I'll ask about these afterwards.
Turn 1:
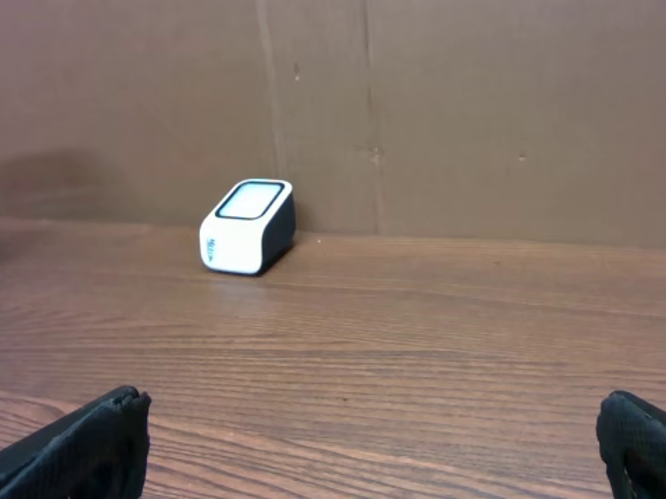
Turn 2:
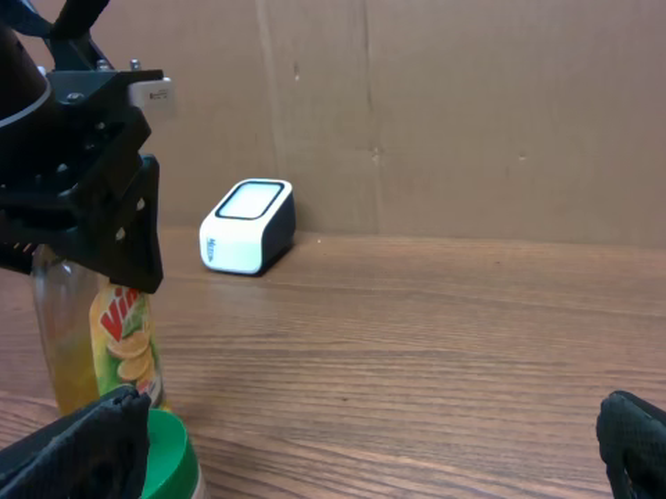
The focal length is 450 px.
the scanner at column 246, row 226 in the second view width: 12.3 cm
